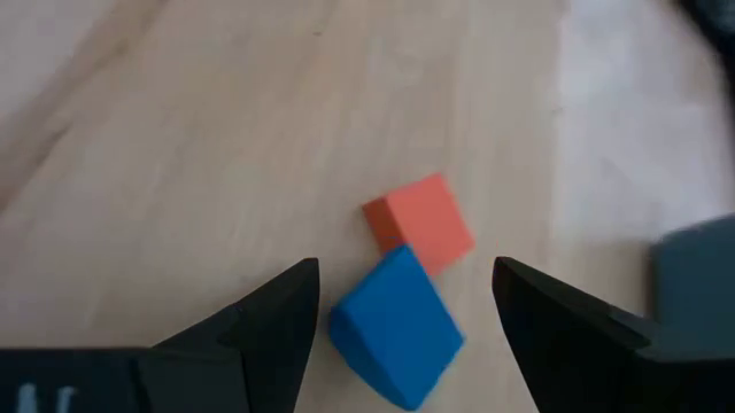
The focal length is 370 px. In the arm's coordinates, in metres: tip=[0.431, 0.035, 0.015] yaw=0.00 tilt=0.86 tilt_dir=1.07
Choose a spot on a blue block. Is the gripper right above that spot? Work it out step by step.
Blue block: pixel (394, 333)
Going straight down, the gripper lands at: (401, 272)
Gap right in the picture ≈ -0.003 m
Gap up in the picture ≈ -0.018 m
Picture right, in the arm's axes = (cos(yaw), sin(yaw)) = (cos(0.00), sin(0.00)) = (1.000, 0.000)
Picture up, in the arm's axes = (-sin(yaw), cos(yaw)) = (0.000, 1.000)
Move = gap right · picture right + gap up · picture up = -0.003 · (1.000, 0.000) + (-0.018) · (0.000, 1.000) = (-0.003, -0.018) m
New position = tip + move = (0.431, 0.035) + (-0.003, -0.018) = (0.428, 0.017) m
Distance to move = √((-0.003)² + (-0.018)²) = 0.018 m
Lined up (within 0.02 m)? 0.018 < 0.02, so yes
